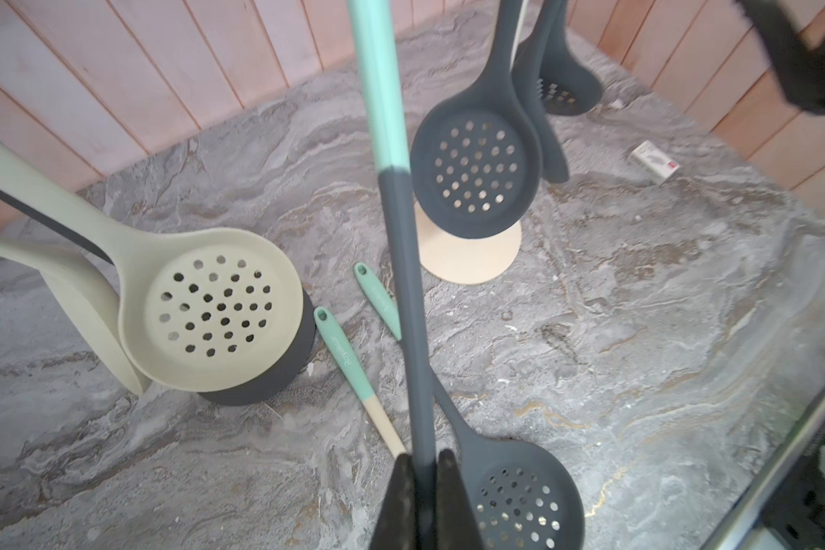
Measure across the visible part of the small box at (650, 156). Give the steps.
Physical span ≈ 5.6 cm
Edges: (638, 145), (670, 176)
Span in the image = √((670 - 638)² + (176 - 145)²) = 45 px
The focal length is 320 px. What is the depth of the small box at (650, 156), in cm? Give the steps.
Distance = focal length × physical span / span in the image = 320 × 5.6 / 45 = 39.8 cm
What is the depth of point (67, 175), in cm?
41.6
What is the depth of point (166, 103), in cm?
42.9
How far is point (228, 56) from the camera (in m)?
0.435
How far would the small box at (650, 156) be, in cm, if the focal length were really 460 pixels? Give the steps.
Distance = focal length × physical span / span in the image = 460 × 5.6 / 45 = 57.2 cm
